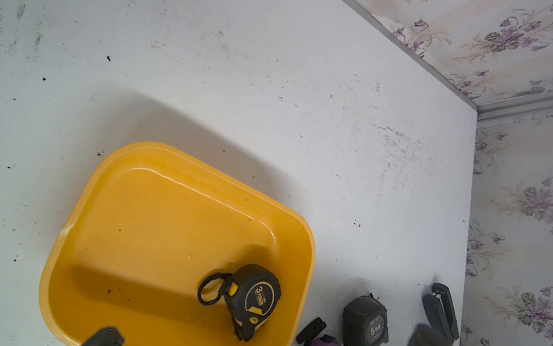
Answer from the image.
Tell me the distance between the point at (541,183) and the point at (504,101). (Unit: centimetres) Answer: around 19.6 centimetres
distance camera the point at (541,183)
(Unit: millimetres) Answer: around 667 millimetres
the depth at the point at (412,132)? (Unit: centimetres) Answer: around 58.3 centimetres
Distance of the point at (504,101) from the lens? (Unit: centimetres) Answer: around 73.4 centimetres
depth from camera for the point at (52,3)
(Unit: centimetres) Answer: around 27.0 centimetres
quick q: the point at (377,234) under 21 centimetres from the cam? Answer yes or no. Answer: no
